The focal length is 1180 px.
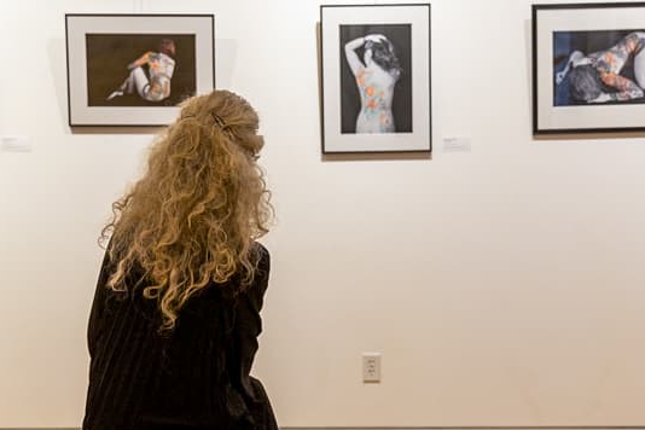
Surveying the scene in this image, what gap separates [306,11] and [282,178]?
859mm

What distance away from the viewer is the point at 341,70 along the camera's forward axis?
601 cm

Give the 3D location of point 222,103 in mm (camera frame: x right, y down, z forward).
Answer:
(-264, -295, 3163)

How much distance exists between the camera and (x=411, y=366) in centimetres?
598

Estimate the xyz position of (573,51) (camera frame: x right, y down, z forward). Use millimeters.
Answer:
(1275, -829, 6013)

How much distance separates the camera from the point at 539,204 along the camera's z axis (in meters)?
6.03

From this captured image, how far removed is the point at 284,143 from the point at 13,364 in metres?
1.78

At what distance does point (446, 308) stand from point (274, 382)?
0.96 m

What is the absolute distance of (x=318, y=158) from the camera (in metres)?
6.03

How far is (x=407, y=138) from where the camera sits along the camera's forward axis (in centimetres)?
600

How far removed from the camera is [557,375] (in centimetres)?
597

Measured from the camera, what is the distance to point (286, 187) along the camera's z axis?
6032 mm

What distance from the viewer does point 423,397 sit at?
235 inches

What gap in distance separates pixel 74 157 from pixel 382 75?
5.33 feet

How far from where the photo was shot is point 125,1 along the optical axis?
20.0 ft

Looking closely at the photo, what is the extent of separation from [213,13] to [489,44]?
142 cm

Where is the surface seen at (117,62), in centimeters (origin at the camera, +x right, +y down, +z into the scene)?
(-103, -77, 603)

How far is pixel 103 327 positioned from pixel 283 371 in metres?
3.05
